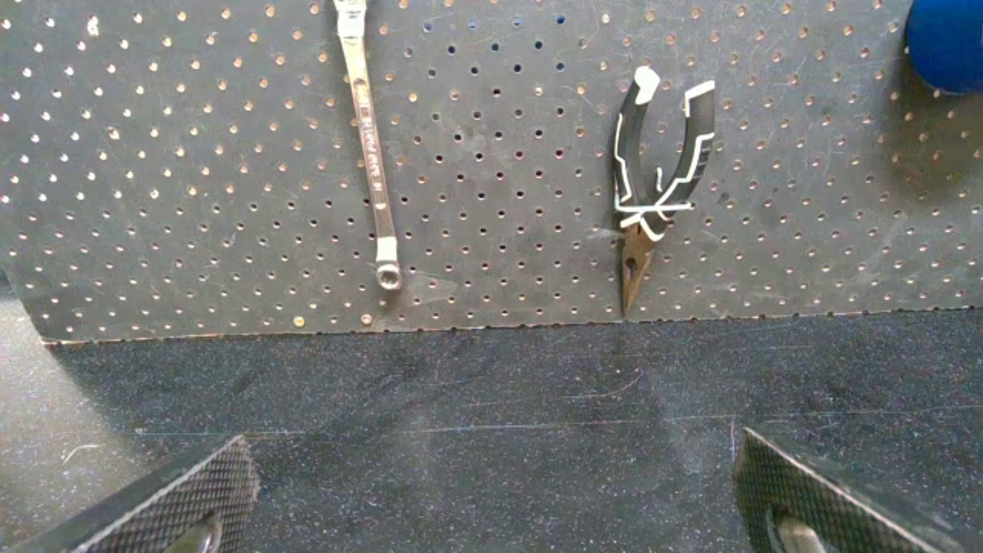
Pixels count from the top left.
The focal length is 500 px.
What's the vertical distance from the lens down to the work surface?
~22.8 cm

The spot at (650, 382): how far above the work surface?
~0.0 cm

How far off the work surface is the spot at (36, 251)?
~7.9 cm

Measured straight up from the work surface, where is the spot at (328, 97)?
~17.1 cm

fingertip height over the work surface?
~14.8 cm

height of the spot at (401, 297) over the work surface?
~2.9 cm

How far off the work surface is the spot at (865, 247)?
~5.5 cm

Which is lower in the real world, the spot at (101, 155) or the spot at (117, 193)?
the spot at (117, 193)

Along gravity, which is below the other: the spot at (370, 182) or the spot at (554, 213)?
the spot at (554, 213)

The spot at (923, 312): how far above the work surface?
~0.0 cm

